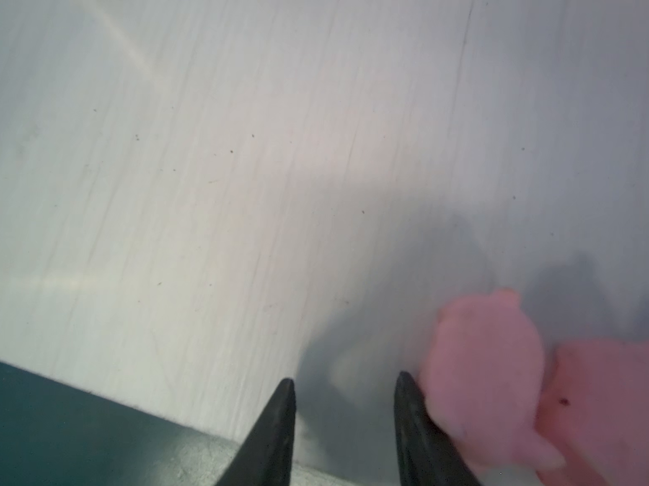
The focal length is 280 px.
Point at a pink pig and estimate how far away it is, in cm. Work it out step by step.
Pixel: (484, 369)
Opposite edges: (425, 398), (543, 376)
Apparent size = √((543 - 425)² + (398 - 376)²) = 120 px
Physical size ≈ 3.2 cm
Depth = focal length · physical size / apparent size = 280 · 3.2 / 120 = 7.5 cm
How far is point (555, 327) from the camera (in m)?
0.095
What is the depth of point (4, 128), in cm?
11.9
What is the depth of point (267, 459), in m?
0.064
